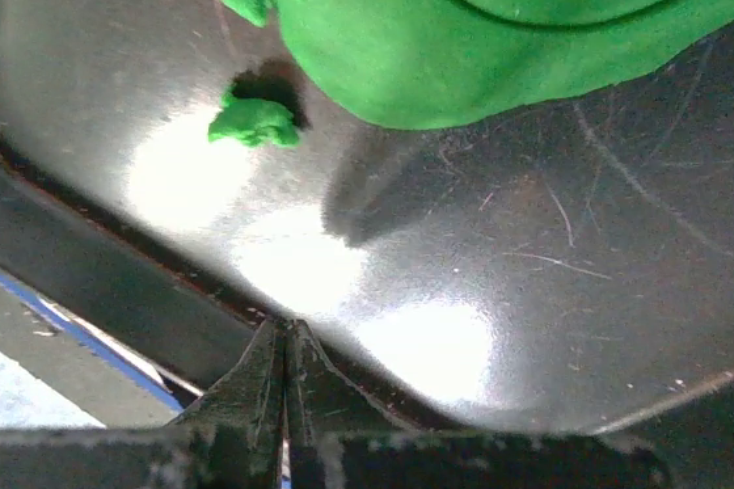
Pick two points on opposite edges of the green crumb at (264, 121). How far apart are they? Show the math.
True span ≈ 1.8 cm
Edge pixels: (218, 115), (294, 125)
Apparent span = sqrt((294 - 218)^2 + (125 - 115)^2) = 77 px
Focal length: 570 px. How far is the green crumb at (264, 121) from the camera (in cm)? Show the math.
Distance from the camera = focal length * true span / apparent span = 570 * 1.8 / 77 = 13.3 cm
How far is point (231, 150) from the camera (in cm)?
14.6
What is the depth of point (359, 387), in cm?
18.5
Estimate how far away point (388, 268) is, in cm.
15.3
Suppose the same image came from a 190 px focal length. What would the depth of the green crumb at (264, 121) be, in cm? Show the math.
Distance from the camera = focal length * true span / apparent span = 190 * 1.8 / 77 = 4.4 cm
